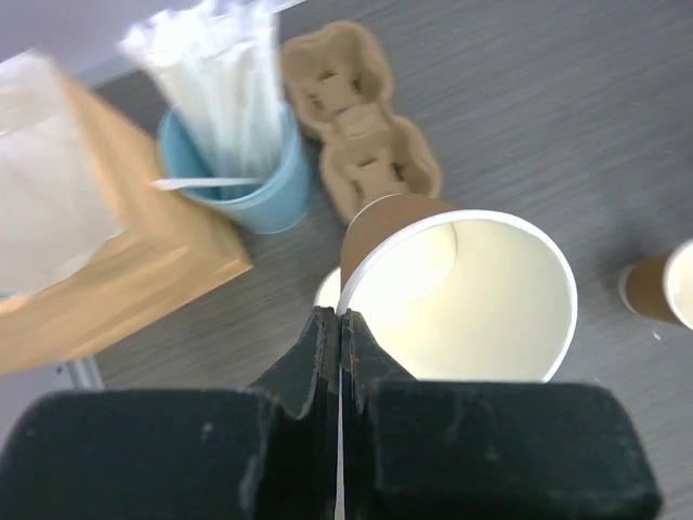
### Could you check which is nearer to the camera, point (525, 229) or point (423, 63)?
(A) point (525, 229)
(B) point (423, 63)
A

### Tell me the distance from the camera to point (430, 18).
(A) 19.3 inches
(B) 33.2 inches
A

### is point (502, 73) nearer to camera compared to point (667, 312)
(A) No
(B) Yes
A

### Say the depth of point (30, 313).
(A) 6.1 inches
(B) 9.9 inches
(C) 16.0 inches
(D) 26.0 inches
B

### Need depth of point (577, 160) from the camera.
(A) 35.0 inches
(B) 66.1 inches
(C) 9.8 inches
(D) 18.6 inches
D

